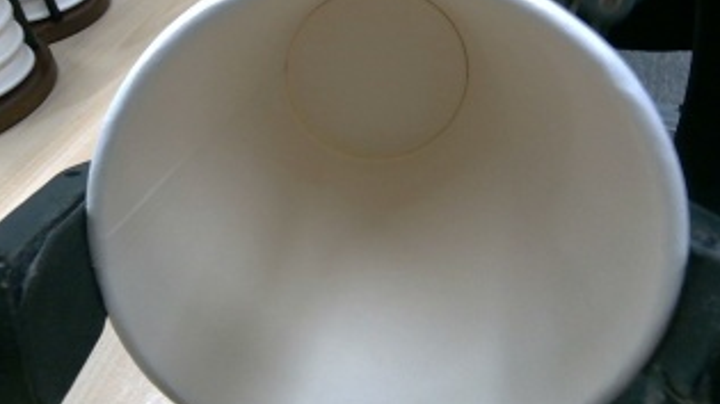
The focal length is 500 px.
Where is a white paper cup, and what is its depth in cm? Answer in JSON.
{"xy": [371, 240], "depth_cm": 11.9}
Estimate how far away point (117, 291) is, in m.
0.078
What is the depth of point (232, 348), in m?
0.091
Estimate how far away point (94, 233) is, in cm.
7.5
